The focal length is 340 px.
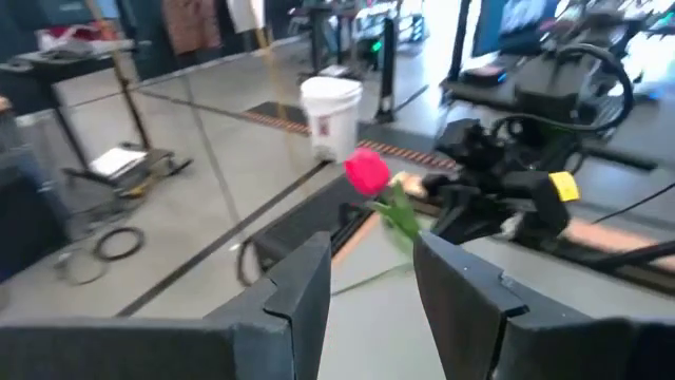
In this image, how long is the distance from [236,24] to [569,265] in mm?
5770

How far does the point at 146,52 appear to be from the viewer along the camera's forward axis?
2.383 metres

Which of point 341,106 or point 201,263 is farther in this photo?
point 341,106

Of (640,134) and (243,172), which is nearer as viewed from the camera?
(640,134)

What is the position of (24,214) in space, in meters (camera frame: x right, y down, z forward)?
(-1.744, 0.118, 1.869)

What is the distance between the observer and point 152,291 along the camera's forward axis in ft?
5.800

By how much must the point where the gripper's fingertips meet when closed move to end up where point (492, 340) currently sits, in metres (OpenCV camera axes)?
(0.018, 0.008, -0.048)

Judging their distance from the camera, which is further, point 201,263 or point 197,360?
point 201,263

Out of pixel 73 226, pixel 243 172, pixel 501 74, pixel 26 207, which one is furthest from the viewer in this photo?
pixel 243 172

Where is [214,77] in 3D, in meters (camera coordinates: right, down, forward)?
(-1.833, -1.689, 4.964)

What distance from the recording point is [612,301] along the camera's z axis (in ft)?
2.087

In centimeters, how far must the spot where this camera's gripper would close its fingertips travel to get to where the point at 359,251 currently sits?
67.4

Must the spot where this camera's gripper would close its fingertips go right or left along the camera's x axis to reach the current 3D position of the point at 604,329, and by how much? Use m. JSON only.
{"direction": "right", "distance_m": 0.020}

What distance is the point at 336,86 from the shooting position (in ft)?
8.377

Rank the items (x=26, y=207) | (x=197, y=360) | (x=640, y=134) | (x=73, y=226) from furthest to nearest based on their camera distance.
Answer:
(x=73, y=226)
(x=26, y=207)
(x=640, y=134)
(x=197, y=360)

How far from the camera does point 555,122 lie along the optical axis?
332 mm

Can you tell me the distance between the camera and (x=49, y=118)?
321.4 centimetres

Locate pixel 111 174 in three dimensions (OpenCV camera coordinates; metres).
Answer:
(-1.647, -0.134, 2.435)

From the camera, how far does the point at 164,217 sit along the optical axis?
7.482 ft

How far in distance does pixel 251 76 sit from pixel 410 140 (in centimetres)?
293.7

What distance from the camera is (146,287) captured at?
5.870 ft

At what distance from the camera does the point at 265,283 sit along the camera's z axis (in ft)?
0.231

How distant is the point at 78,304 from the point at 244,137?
1960mm

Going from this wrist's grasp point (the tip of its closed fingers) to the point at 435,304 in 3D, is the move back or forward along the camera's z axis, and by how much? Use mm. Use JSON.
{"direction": "back", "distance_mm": 22}

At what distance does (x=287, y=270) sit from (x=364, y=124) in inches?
136.03

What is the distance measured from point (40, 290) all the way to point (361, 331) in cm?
202.9

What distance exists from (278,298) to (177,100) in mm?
4680
